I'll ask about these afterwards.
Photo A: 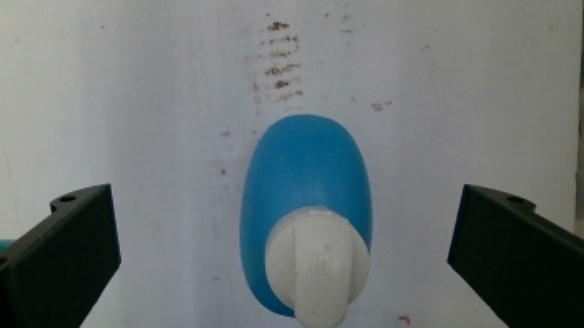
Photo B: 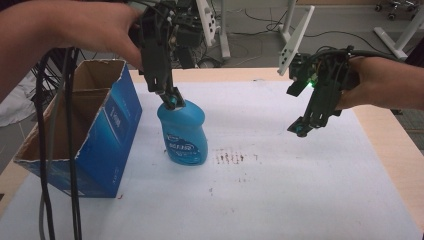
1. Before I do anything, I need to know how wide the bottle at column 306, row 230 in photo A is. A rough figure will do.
49 millimetres
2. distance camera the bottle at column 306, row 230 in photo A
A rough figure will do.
106 millimetres
